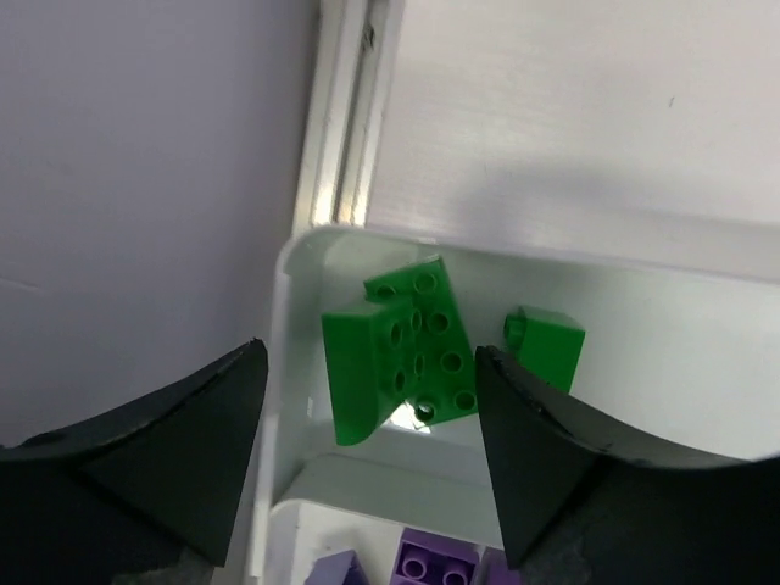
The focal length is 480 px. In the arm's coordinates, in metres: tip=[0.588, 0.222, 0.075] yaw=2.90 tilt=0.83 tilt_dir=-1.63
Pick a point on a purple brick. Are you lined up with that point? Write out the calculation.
Purple brick: at (347, 567)
Going straight down, the gripper lands at: (376, 346)
Gap right in the picture ≈ -0.019 m
Gap up in the picture ≈ -0.103 m
Picture right, in the arm's axes = (cos(yaw), sin(yaw)) = (cos(2.90), sin(2.90)) = (-0.971, 0.239)
Picture up, in the arm's axes = (-sin(yaw), cos(yaw)) = (-0.239, -0.971)
Move = gap right × picture right + gap up × picture up = -0.019 × (-0.971, 0.239) + (-0.103) × (-0.239, -0.971) = (0.043, 0.095) m
Goal = tip + move = (0.588, 0.222) + (0.043, 0.095) = (0.631, 0.317) m
Distance to move = √(0.043² + 0.095²) = 0.104 m
Lined up (within 0.02 m)? 0.104 ≥ 0.02, so no
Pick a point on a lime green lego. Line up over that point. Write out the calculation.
Lime green lego: at (545, 340)
Going straight down, the gripper lands at: (376, 346)
Gap right in the picture ≈ 0.055 m
Gap up in the picture ≈ 0.002 m
Picture right, in the arm's axes = (cos(yaw), sin(yaw)) = (cos(2.90), sin(2.90)) = (-0.971, 0.239)
Picture up, in the arm's axes = (-sin(yaw), cos(yaw)) = (-0.239, -0.971)
Move = gap right × picture right + gap up × picture up = 0.055 × (-0.971, 0.239) + 0.002 × (-0.239, -0.971) = (-0.054, 0.011) m
Goal = tip + move = (0.588, 0.222) + (-0.054, 0.011) = (0.534, 0.233) m
Distance to move = √((-0.054)² + 0.011²) = 0.055 m
Lined up before the move (within 0.02 m)? 0.055 ≥ 0.02, so no
